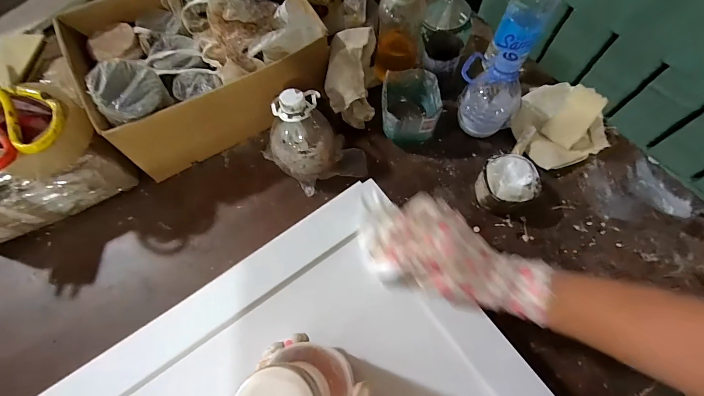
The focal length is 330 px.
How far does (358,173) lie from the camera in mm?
474

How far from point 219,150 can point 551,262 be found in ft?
1.665

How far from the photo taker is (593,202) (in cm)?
46.8

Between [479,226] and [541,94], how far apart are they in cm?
25.4

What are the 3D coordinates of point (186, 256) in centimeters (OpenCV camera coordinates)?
(-22.0, 7.8, 43.5)

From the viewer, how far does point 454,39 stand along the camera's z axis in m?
0.490

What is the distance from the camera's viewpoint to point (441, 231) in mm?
313

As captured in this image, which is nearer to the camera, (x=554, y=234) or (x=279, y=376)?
(x=279, y=376)

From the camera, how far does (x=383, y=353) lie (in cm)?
33.1

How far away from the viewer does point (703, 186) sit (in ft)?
3.121

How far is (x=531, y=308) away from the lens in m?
0.294

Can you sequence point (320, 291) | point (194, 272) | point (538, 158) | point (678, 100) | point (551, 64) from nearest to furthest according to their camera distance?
point (320, 291) → point (194, 272) → point (538, 158) → point (678, 100) → point (551, 64)

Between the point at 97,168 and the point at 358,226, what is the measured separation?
0.333 meters

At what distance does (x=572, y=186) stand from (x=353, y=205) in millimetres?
342

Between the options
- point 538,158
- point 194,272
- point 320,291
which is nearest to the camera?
point 320,291

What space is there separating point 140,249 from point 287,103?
279 millimetres

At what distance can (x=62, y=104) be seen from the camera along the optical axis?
0.362 metres

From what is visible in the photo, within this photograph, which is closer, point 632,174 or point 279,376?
point 279,376

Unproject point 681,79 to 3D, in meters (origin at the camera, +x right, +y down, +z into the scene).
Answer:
(0.829, -0.297, 0.822)

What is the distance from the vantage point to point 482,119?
47.0cm

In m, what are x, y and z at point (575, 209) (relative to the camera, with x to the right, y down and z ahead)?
(0.318, 0.016, 0.466)

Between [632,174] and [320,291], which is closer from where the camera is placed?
[320,291]

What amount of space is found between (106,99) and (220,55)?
0.551 ft
